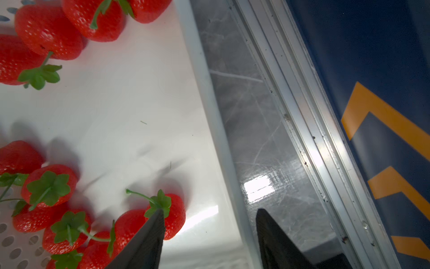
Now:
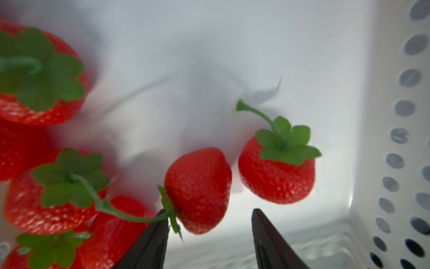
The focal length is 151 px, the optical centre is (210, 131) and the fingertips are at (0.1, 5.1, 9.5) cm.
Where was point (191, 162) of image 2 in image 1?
[121, 217]
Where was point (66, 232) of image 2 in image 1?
[70, 252]
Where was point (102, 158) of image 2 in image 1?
[85, 214]
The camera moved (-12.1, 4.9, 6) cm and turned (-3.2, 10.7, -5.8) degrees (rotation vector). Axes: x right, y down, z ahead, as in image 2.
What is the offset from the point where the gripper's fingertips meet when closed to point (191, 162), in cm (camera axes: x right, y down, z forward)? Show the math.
In image 1: (121, 217)
Lens distortion: small
Corrected for the turn = (121, 217) rotated by (3.2, -10.7, 5.8) degrees = (72, 206)
Disparity in x = 72 - 191 = -119 px
Pixels from centre = 72 - 210 = -138 px
Depth = (focal length * move right - pixels from centre * move ahead) / disparity = (151 * (-12.1) - (-138) * 6) / (-119) = (-1827.1 - (-828)) / (-119) = -999.1 / (-119) = 8.4 cm
Right of the camera = (x - centre x) * depth / focal length = (191 - 210) * 8.4 / 151 = -1.1 cm
Down from the camera = (y - centre y) * depth / focal length = (162 - 131) * 8.4 / 151 = 1.7 cm
Offset = (right, down, depth) - fingertips = (-1.1, 1.7, 8.4) - (0.1, 5.1, 9.5) = (-1.2, -3.4, -1.1) cm
Between the fingers? no
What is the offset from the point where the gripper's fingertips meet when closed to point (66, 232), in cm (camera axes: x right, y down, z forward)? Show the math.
In image 1: (70, 252)
Lens distortion: small
Corrected for the turn = (70, 252) rotated by (3.2, -10.7, 5.8) degrees = (0, 246)
Disparity in x = 0 - 66 = -66 px
Pixels from centre = 0 - 210 = -210 px
Depth = (focal length * move right - pixels from centre * move ahead) / disparity = (151 * (-12.1) - (-210) * 6) / (-66) = (-1827.1 - (-1260)) / (-66) = -567.1 / (-66) = 8.6 cm
Right of the camera ~ -8.3 cm
Down from the camera ~ 5.4 cm
Offset = (right, down, depth) - fingertips = (-8.3, 5.4, 8.6) - (0.1, 5.1, 9.5) = (-8.4, 0.3, -0.9) cm
Between the fingers? no
